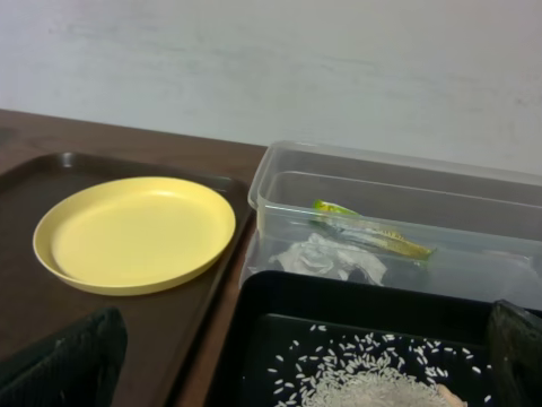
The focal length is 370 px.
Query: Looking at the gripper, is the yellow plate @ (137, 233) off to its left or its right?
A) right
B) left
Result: B
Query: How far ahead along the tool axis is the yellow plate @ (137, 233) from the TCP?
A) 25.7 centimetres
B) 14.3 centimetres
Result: A
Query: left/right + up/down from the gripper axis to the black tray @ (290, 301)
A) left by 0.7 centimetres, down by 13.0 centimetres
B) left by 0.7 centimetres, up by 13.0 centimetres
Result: A
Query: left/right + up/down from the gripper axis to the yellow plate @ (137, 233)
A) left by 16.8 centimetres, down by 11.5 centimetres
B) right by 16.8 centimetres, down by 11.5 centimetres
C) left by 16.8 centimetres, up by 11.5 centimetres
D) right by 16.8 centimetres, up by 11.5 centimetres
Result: A
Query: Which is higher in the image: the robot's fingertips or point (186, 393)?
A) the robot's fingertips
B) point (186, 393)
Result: A
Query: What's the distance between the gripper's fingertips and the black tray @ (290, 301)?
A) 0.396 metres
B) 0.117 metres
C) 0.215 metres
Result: C
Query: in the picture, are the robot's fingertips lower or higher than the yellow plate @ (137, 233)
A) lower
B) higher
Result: A
